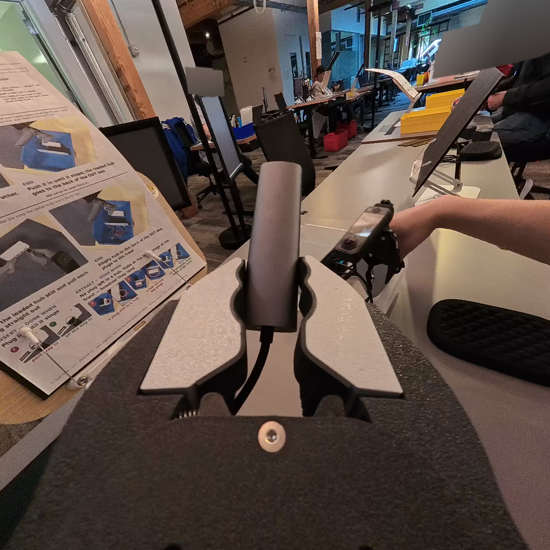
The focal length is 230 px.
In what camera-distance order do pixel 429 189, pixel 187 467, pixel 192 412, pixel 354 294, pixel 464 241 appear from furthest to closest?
1. pixel 429 189
2. pixel 464 241
3. pixel 354 294
4. pixel 192 412
5. pixel 187 467

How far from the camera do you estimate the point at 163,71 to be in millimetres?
4294

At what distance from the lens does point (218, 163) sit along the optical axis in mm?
2751

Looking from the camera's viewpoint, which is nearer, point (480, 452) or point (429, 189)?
point (480, 452)

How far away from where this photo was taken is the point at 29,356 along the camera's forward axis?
0.280m

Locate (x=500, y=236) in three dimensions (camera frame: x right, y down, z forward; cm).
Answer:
(34.6, -5.9, 35.5)

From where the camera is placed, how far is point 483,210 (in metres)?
0.358

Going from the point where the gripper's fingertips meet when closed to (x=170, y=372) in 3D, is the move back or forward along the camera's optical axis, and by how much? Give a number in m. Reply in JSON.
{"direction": "back", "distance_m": 0.078}

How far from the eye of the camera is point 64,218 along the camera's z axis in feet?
1.041

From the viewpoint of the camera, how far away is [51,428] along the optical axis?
0.407 meters

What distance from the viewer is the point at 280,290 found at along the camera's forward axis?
0.387ft

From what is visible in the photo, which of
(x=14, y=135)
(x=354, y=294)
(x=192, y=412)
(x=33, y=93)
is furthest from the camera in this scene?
(x=33, y=93)

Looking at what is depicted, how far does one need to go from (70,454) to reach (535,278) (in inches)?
27.83

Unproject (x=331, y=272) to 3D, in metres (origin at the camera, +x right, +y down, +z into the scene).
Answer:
(0.028, -0.001, 0.112)

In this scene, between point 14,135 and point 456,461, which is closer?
point 456,461

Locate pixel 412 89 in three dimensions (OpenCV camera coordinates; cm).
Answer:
(100.8, -135.4, 168.7)

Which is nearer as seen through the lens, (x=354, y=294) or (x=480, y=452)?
(x=480, y=452)

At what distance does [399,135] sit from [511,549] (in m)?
2.096

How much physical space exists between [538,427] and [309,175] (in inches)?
61.73

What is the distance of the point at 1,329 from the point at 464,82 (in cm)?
385.2

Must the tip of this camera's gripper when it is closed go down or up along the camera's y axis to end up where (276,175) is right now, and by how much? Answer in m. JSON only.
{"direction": "up", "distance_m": 0.054}

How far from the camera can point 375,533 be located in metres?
0.038

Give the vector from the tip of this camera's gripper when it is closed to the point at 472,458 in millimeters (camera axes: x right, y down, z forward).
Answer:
(44, 48, -94)

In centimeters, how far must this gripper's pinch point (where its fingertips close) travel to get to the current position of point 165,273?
32.3

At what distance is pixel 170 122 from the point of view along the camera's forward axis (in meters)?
2.955

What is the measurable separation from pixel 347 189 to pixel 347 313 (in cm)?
114.0

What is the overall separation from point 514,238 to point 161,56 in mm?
6027
